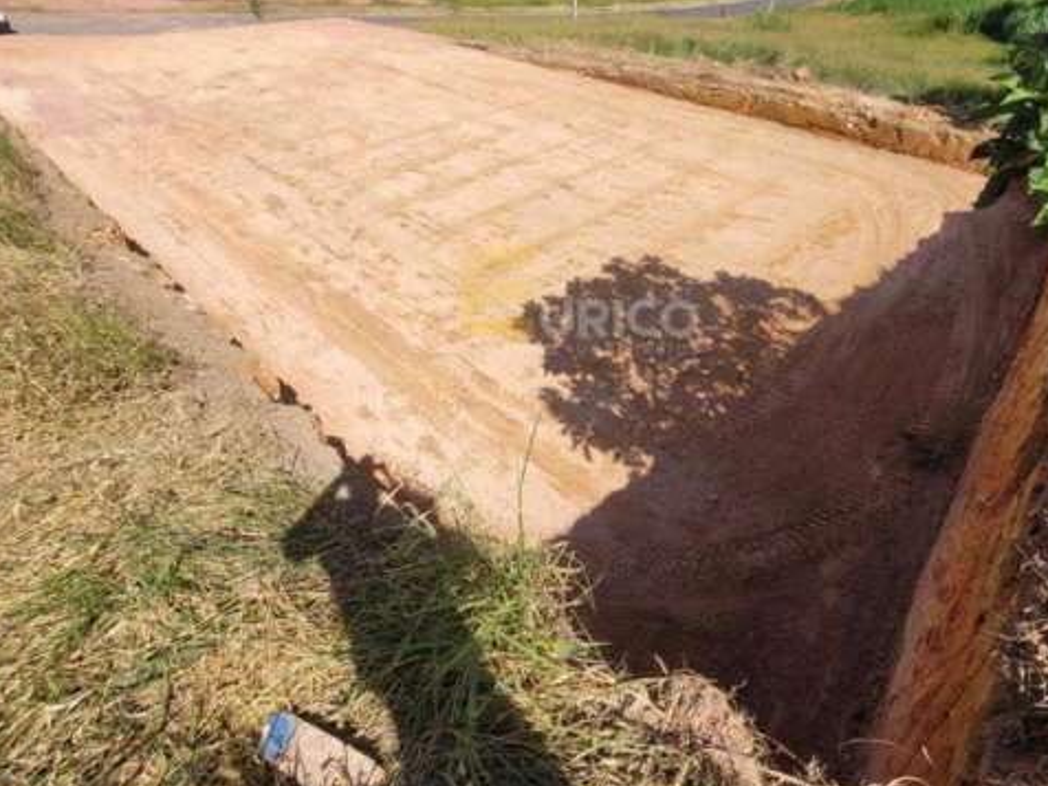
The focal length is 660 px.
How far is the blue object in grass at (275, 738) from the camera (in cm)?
207.6
